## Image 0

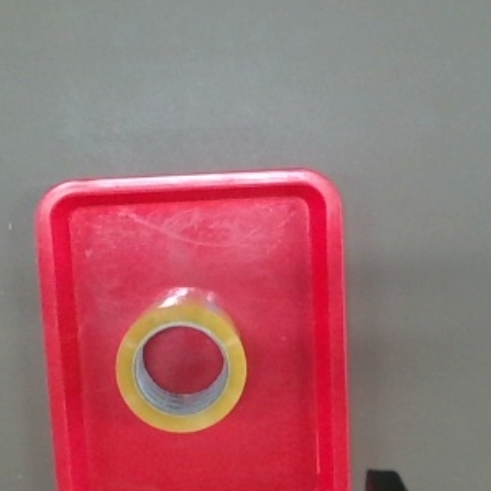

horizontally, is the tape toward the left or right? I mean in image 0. left
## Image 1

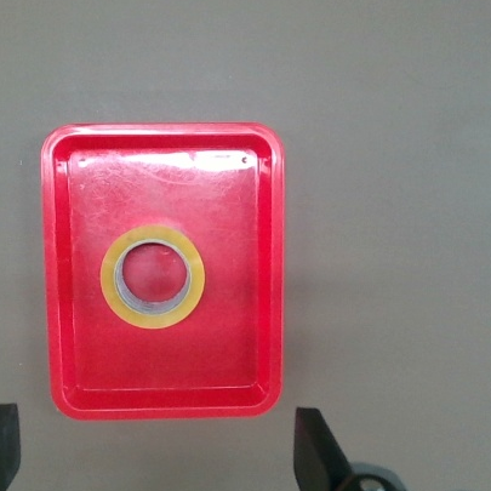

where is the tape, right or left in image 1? left
